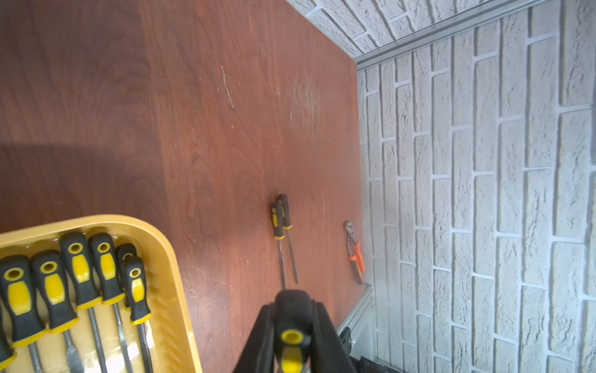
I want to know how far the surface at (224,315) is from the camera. It's 11.7 inches away.
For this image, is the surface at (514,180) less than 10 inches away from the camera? no
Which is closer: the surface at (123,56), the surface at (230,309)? The surface at (123,56) is the nearer one.
